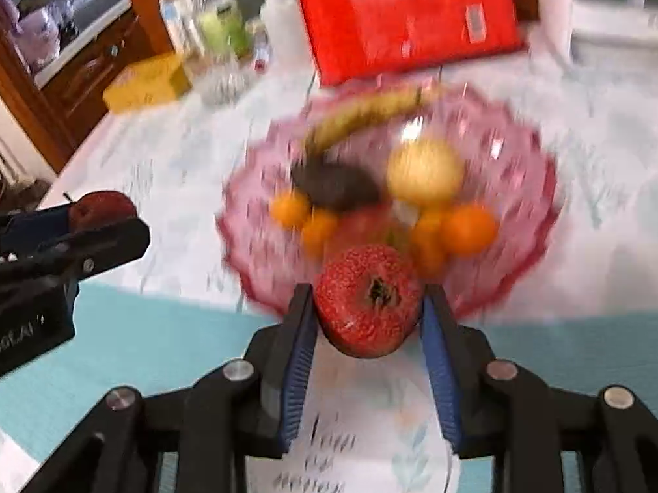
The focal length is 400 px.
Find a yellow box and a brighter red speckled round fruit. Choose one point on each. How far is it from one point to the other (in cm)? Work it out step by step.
Yellow box: at (151, 82), depth ≈ 59.2 cm
Brighter red speckled round fruit: at (368, 293), depth ≈ 10.3 cm
Gap in the image plane ≈ 42.8 cm
Depth gap = 59.2 - 10.3 = 48.9 cm
Straight-line distance = sqrt(gap in the image plane^2 + depth gap^2) = sqrt(42.8^2 + 48.9^2) = 65.0 cm
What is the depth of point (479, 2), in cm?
46.4
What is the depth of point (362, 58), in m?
0.488
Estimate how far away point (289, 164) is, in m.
0.381
